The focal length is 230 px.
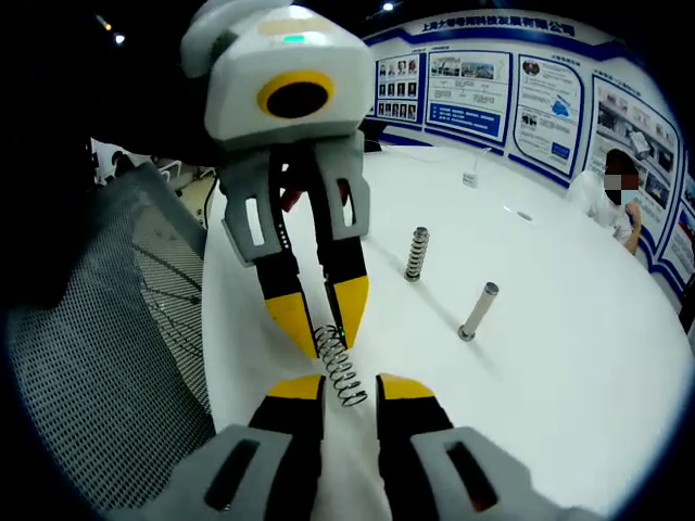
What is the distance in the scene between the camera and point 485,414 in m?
0.121

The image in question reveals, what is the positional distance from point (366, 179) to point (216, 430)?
507mm

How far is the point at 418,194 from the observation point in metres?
0.425

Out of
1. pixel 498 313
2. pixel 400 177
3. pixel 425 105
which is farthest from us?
pixel 425 105

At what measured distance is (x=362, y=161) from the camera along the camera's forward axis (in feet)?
0.389

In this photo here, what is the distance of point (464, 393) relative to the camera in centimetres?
13.7

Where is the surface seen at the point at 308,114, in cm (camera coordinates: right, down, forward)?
(-1.7, -6.1, 7.5)

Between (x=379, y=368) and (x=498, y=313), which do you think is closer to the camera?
(x=379, y=368)

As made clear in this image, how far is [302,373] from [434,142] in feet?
10.023

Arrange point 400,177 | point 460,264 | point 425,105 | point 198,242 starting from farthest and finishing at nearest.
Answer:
point 425,105
point 400,177
point 198,242
point 460,264

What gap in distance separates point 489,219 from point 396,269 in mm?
252

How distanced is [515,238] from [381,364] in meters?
0.325

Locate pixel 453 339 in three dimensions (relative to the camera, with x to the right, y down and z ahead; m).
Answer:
(0.087, 0.061, 0.176)

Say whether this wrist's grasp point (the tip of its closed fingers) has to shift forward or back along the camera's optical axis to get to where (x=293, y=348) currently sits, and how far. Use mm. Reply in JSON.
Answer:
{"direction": "forward", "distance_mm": 42}

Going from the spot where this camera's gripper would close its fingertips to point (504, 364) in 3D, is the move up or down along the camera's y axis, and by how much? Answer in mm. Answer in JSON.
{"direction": "down", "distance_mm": 21}

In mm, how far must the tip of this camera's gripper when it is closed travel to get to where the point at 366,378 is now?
32

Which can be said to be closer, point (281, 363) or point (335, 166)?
point (335, 166)

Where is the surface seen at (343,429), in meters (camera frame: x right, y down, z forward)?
(-0.005, 0.104, 0.121)

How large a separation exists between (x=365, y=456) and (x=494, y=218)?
1.399ft

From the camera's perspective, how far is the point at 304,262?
253 mm

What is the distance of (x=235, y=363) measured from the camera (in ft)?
0.501

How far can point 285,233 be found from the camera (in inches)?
4.64

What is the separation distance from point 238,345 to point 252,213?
0.253 m

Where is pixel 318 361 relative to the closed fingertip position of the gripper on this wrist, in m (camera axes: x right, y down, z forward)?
(-0.029, 0.009, 0.035)

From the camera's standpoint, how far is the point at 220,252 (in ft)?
0.870

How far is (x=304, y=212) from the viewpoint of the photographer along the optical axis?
0.350 meters

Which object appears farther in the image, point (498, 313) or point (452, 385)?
point (498, 313)
